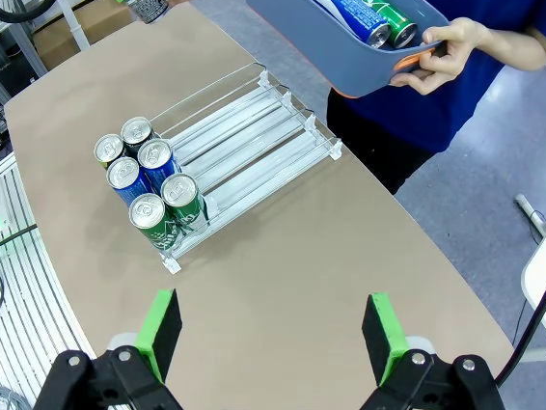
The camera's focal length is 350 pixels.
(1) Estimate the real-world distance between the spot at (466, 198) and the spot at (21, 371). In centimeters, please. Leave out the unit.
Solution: 192.0
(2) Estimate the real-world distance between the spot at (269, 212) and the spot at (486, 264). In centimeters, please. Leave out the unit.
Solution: 140.1
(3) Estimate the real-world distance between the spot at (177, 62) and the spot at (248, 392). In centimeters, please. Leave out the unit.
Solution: 70.3
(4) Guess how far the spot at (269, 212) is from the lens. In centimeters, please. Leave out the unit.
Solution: 60.3
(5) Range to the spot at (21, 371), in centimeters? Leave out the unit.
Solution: 58.2
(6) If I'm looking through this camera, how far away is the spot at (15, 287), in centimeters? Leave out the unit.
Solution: 65.8
